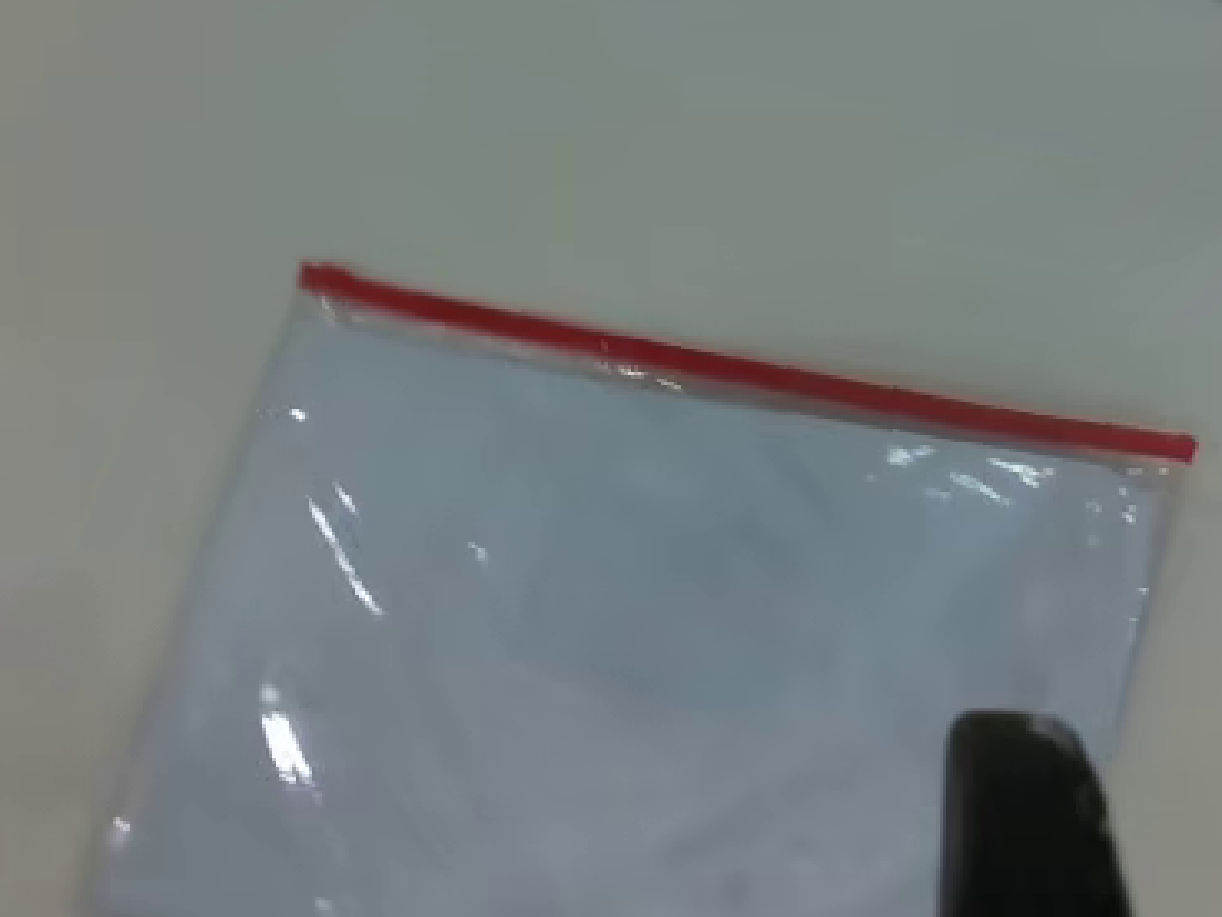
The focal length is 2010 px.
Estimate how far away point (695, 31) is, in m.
0.78
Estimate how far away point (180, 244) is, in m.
0.76
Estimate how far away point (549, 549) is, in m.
0.69
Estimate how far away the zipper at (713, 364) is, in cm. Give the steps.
Actual size ≈ 32.4 cm
Opposite edges: (301, 282), (1190, 459)
Apparent size = √((1190 − 301)² + (459 − 282)²) = 906 px
Distance = focal length × actual size ÷ apparent size = 2010 × 32.4 ÷ 906 = 71.9 cm
